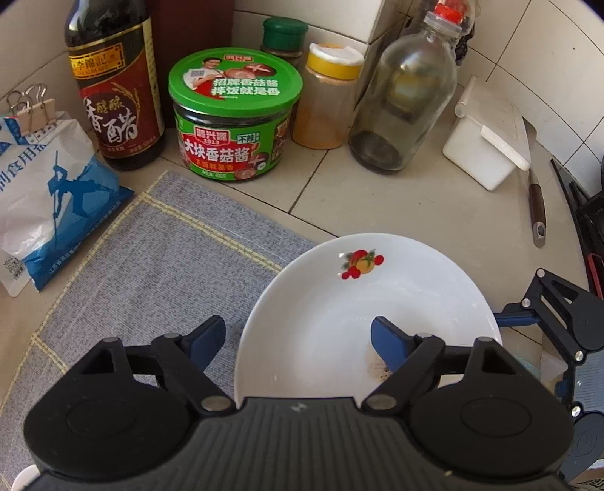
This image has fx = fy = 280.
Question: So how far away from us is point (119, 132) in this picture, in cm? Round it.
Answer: 18 cm or so.

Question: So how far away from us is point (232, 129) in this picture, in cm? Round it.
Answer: 18 cm or so.

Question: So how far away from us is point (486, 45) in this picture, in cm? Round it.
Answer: 39 cm or so.

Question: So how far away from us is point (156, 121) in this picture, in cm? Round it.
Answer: 20 cm or so.

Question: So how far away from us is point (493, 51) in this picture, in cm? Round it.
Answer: 40 cm or so.

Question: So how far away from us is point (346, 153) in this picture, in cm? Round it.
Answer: 27 cm or so.

